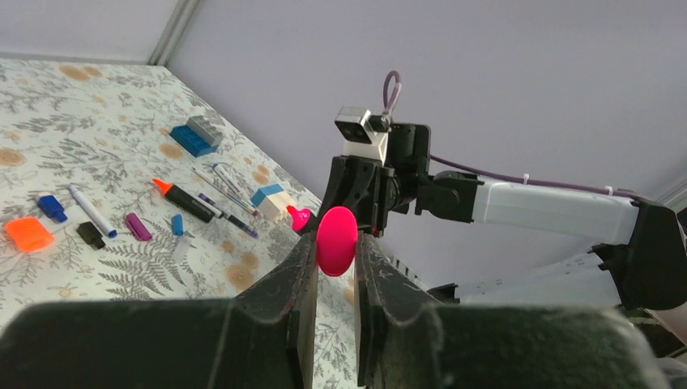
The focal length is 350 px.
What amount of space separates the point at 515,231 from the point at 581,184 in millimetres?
164

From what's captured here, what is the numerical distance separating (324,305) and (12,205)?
1.339ft

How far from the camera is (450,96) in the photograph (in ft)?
2.39

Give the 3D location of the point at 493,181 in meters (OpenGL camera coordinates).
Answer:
(0.192, 0.022, -0.449)

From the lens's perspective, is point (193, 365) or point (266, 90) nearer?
point (193, 365)

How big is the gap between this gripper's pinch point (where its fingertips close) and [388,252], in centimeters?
73.9

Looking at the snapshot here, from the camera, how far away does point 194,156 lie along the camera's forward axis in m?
0.63

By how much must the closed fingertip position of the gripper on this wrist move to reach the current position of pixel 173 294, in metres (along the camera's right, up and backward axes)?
(-0.197, -0.094, -0.254)

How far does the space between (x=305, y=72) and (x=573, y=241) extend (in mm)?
706

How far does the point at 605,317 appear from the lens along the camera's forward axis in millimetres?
33

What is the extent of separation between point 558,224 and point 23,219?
58.9 centimetres

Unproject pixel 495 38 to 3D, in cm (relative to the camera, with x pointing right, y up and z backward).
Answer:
(29.5, 31.4, -67.9)

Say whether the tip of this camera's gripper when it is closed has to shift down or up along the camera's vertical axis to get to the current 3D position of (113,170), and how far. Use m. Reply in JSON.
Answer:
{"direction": "up", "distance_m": 0.057}

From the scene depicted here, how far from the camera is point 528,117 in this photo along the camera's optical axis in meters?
0.71

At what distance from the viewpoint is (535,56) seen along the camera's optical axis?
2.212 feet

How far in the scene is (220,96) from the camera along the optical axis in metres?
0.83

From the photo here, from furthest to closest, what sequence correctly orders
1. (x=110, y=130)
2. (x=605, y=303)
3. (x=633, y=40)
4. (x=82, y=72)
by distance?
(x=633, y=40) > (x=82, y=72) > (x=110, y=130) > (x=605, y=303)

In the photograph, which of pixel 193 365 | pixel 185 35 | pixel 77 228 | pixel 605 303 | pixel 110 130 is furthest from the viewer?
pixel 185 35

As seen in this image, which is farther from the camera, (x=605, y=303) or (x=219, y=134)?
(x=219, y=134)

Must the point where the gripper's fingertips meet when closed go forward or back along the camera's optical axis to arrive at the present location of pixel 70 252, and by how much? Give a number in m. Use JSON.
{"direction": "forward", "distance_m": 0.210}

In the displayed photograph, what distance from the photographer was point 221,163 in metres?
0.67

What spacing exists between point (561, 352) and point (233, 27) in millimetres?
884

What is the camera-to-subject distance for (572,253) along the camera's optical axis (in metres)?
0.78

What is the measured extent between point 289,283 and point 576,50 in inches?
31.08

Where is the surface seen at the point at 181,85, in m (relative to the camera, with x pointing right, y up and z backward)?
(-0.378, 0.260, -0.800)

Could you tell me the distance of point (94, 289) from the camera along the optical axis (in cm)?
34.8
